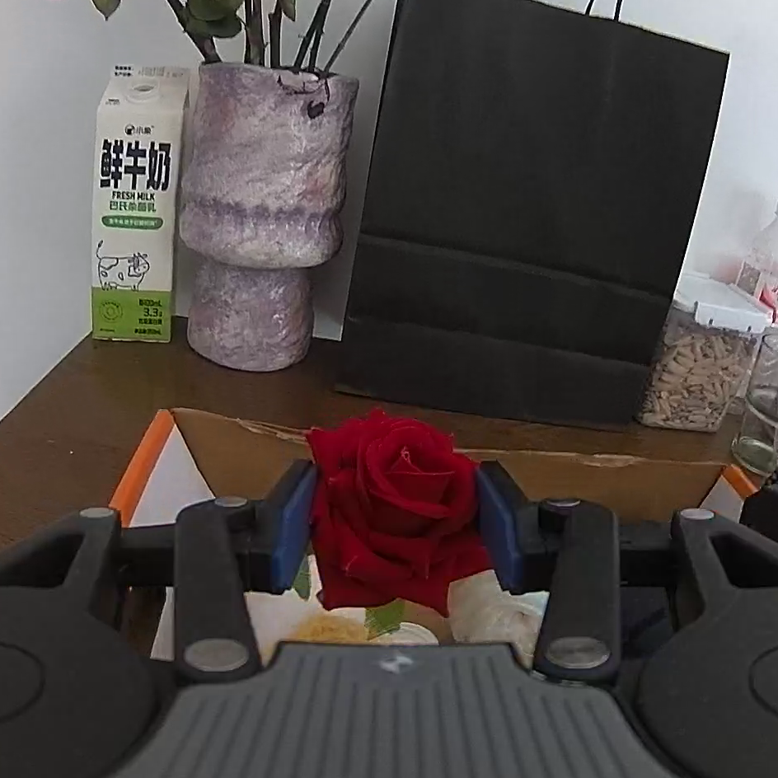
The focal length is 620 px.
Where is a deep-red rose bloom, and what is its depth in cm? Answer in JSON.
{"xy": [392, 506], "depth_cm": 13.5}
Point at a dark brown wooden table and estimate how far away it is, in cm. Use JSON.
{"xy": [17, 481], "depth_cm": 31.9}
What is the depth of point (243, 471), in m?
0.318
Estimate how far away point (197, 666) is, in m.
0.056
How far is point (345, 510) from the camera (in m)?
0.141
